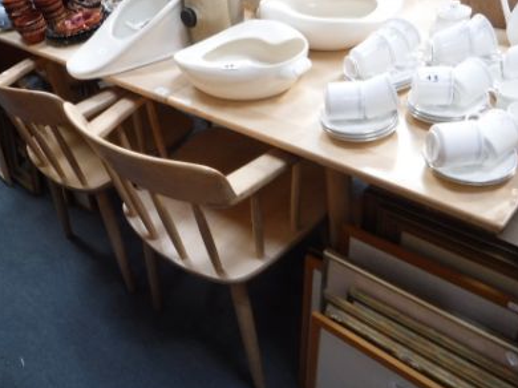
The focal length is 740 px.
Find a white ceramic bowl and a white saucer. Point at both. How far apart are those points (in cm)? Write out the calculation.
White ceramic bowl: at (335, 9), depth ≈ 180.2 cm
White saucer: at (480, 172), depth ≈ 127.7 cm
Offset in the image plane ≈ 43.9 cm
Depth offset = 180.2 − 127.7 = 52.5 cm
Straight-line distance = √(offset in the image plane² + depth offset²) = √(43.9² + 52.5²) = 68.4 cm
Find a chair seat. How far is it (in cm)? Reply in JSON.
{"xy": [238, 214], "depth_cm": 174.7}
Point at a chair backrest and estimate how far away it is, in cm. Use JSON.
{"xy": [157, 177], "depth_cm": 141.3}
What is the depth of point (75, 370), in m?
1.975
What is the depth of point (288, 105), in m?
1.560
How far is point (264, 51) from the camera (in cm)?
171.0
